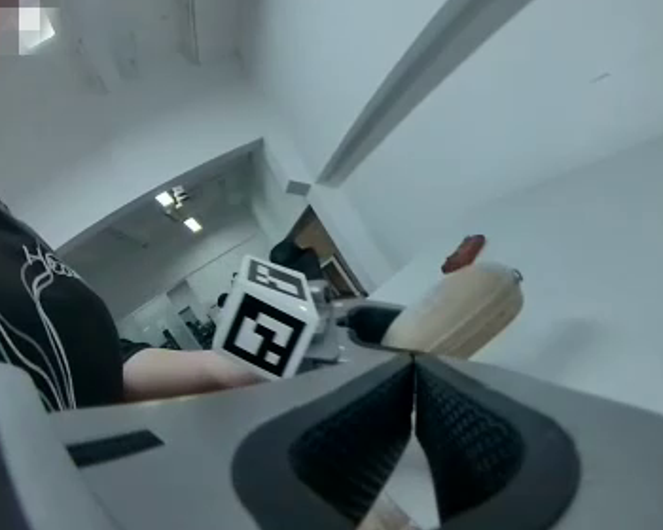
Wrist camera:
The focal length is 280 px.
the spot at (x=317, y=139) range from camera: 200 centimeters
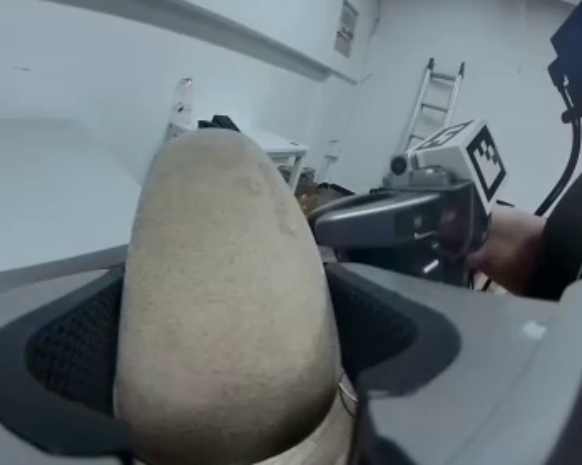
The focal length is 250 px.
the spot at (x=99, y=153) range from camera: 66 centimeters
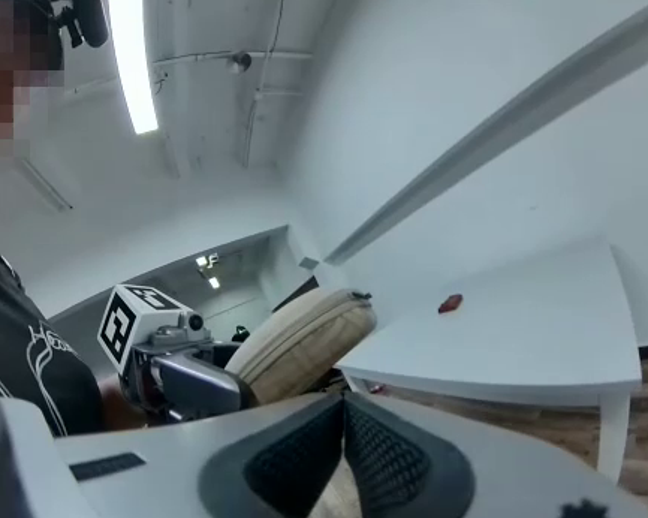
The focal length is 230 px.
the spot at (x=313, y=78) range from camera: 179 centimeters
